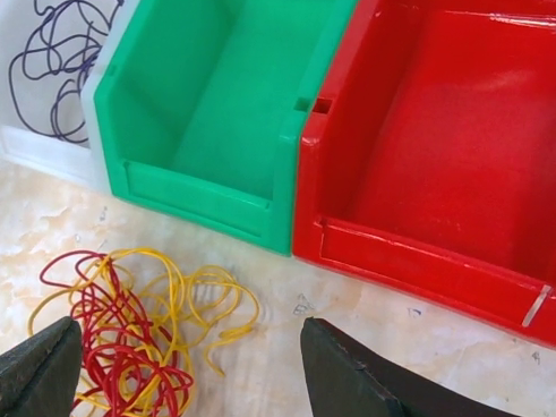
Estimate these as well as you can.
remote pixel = not found
red bin pixel = 507,153
